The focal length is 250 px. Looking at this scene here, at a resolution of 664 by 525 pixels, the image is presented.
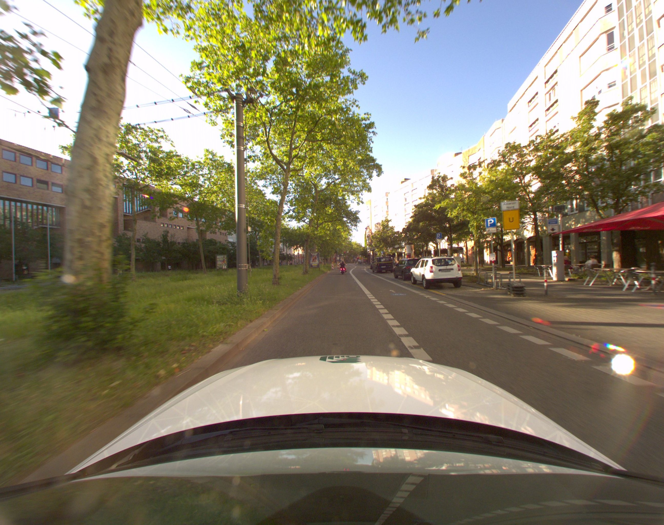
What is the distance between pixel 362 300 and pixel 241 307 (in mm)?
4290

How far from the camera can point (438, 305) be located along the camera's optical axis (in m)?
8.00

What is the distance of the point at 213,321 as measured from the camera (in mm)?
5049

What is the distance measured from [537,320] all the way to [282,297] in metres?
7.39

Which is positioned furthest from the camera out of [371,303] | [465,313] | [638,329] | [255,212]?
[255,212]

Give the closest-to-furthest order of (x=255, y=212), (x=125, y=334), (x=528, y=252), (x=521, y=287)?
(x=125, y=334)
(x=521, y=287)
(x=528, y=252)
(x=255, y=212)

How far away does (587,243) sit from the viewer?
78.1 feet

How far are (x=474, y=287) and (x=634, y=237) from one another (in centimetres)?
1844

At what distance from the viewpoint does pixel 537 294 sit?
9.00 meters

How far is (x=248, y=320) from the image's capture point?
5739 millimetres

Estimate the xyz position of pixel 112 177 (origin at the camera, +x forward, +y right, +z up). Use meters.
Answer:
(3.60, -3.25, 1.20)

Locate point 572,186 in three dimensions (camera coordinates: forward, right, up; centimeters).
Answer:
(1244, 1179, 367)

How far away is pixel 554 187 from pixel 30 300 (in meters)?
27.5

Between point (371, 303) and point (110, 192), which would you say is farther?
point (371, 303)

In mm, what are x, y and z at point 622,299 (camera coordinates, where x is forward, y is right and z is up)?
(7675, 8842, -1163)

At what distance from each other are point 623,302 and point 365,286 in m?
9.73

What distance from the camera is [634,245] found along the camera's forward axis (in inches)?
764

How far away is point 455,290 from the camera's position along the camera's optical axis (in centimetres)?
1152

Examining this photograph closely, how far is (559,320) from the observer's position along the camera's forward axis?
574 centimetres

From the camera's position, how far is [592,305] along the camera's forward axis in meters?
7.05

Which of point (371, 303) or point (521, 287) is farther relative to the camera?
point (521, 287)

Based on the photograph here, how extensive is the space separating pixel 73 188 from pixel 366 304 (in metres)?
7.24

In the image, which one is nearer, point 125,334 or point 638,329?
point 125,334
